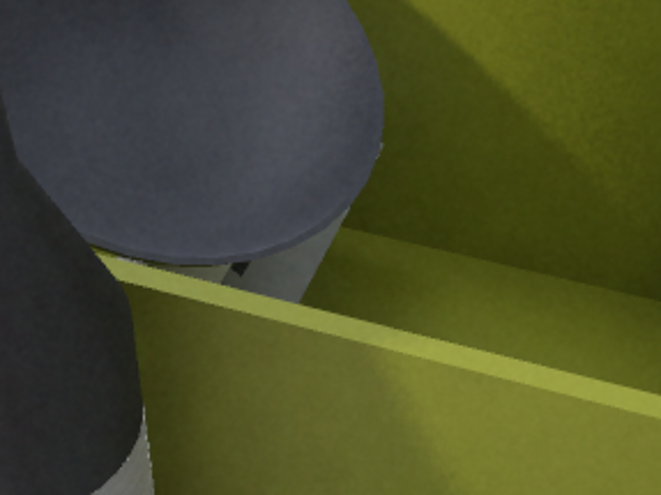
Operator: Range to the surface at (452, 263)? Reply in plain English.
Robot: Around 60.9 cm.
Operator: which of the surface at (498, 178) and the bowl seen at (173, 67) does the camera see from farther away
Reply in plain English.
Robot: It would be the surface at (498, 178).
Operator: Work out which of the surface at (88, 61) and the surface at (381, 224) is closer to the camera. Reply in plain English.
Robot: The surface at (88, 61), it seems.
Operator: Quick one: depth of the surface at (424, 54)? Reply in plain English.
Robot: Close to 54.8 cm.
Operator: between the surface at (655, 256) and the surface at (300, 194) which is further from camera
Reply in plain English.
Robot: The surface at (655, 256) is more distant.
